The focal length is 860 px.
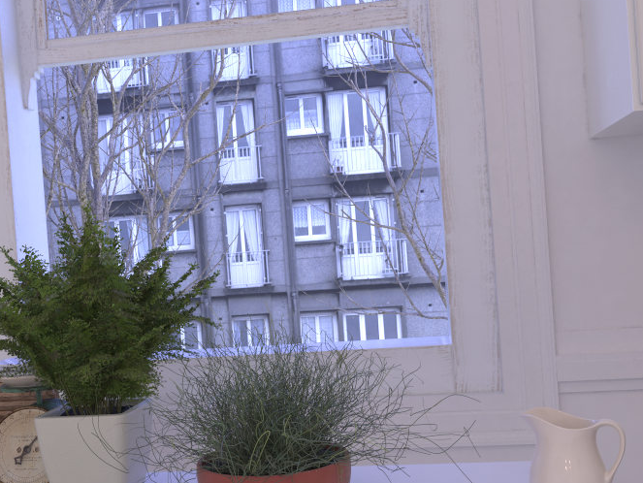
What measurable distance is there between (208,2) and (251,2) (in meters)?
0.11

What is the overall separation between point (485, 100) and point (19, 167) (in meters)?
1.13

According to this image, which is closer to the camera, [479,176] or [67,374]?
[67,374]

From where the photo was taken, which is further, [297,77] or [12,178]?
[297,77]

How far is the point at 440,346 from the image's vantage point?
6.38ft

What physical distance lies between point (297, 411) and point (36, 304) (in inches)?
17.7

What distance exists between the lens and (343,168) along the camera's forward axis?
5288mm

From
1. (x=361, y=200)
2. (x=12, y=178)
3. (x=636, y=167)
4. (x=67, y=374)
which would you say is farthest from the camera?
(x=361, y=200)

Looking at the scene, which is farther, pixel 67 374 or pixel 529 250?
pixel 529 250

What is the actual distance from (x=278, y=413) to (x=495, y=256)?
797 mm

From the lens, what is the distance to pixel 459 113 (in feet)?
6.37

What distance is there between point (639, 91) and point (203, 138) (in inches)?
162

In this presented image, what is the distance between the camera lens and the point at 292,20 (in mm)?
2079

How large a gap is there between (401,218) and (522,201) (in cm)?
162

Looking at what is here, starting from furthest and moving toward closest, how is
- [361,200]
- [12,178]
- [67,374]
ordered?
[361,200] > [12,178] > [67,374]

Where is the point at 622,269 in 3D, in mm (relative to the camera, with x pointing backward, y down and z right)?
(-1868, 60, 640)

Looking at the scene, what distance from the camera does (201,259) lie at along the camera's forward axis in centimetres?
538

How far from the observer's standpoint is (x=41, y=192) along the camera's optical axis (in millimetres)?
2219

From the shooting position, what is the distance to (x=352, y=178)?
528cm

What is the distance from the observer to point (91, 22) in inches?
84.7

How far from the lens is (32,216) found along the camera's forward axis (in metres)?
2.15

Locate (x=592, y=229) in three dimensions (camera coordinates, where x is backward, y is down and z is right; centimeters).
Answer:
(-187, -3, 58)

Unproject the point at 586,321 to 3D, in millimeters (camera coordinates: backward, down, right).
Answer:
(-1875, 172, 568)
